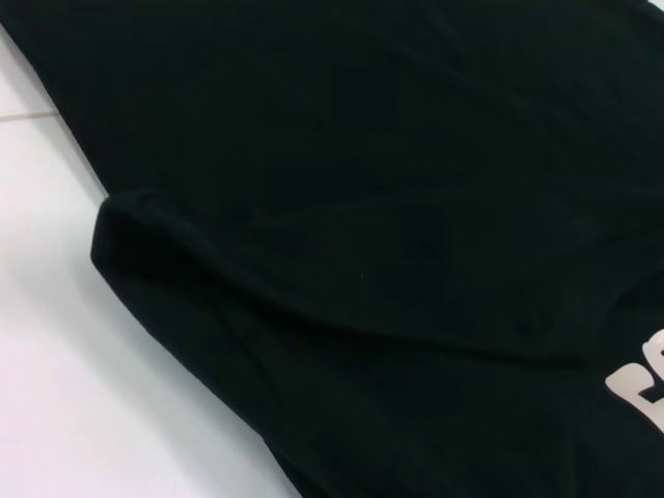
Prompt: Is it the shirt located at (x=394, y=260) or the tabletop located at (x=63, y=394) that's farther from the camera?
Response: The shirt.

Prompt: Compare the depth of the point at (x=635, y=103) and the point at (x=278, y=417). Which is farther?
Response: The point at (x=635, y=103).

Prompt: Relative to the camera, is the point at (x=105, y=353) nearer than the point at (x=552, y=237)?
Response: Yes.

Prompt: The point at (x=557, y=226) is how far from the camera?
Response: About 34.5 cm.

Prompt: depth from camera for the point at (x=209, y=441)
Response: About 22.1 cm.

Prompt: Tell me the distance from the viewpoint to the point at (x=627, y=73).
Response: About 47.0 cm.

